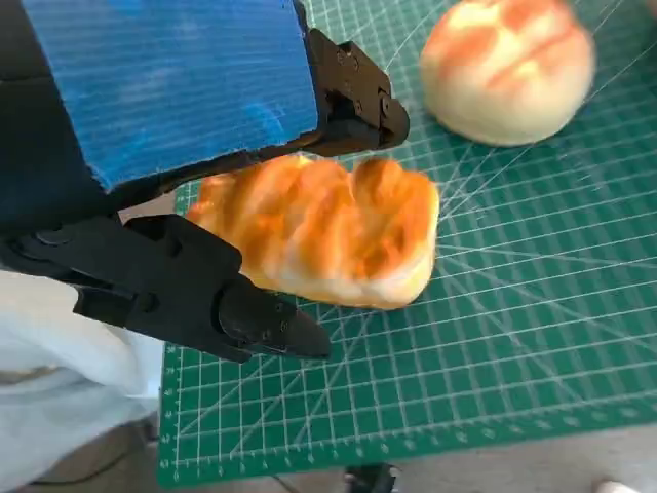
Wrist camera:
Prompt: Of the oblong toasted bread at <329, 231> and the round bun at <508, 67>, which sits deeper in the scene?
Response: Farther: the round bun

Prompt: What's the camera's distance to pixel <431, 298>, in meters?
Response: Somewhere near 0.174 meters.

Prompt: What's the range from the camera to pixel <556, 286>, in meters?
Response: Depth: 0.163 meters.

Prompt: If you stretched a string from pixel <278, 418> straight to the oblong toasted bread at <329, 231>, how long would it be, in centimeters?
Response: Just about 8.4 centimeters.

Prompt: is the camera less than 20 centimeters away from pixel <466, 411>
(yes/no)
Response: yes

